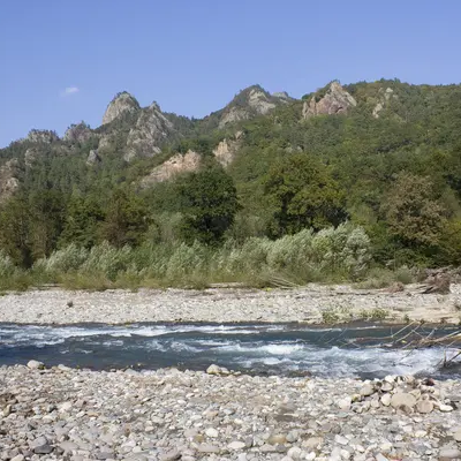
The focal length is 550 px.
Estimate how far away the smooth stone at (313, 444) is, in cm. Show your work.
Endpoints: (301, 444), (322, 442)
Physical size ≈ 29.8 cm
Size in pixels = √((322 − 301)² + (444 − 442)²) = 21 px
Depth = focal length × physical size ÷ size in pixels = 550 × 29.8 ÷ 21 = 780.5 cm
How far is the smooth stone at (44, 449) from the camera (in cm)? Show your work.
Endpoints: (33, 452), (53, 446)
Physical size ≈ 30.1 cm
Size in pixels = √((53 − 33)² + (452 − 446)²) = 21 px
Depth = focal length × physical size ÷ size in pixels = 550 × 30.1 ÷ 21 = 788.3 cm
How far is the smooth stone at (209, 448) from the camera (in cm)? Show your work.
Endpoints: (195, 447), (220, 449)
Physical size ≈ 34.8 cm
Size in pixels = √((220 − 195)² + (449 − 447)²) = 25 px
Depth = focal length × physical size ÷ size in pixels = 550 × 34.8 ÷ 25 = 765.6 cm
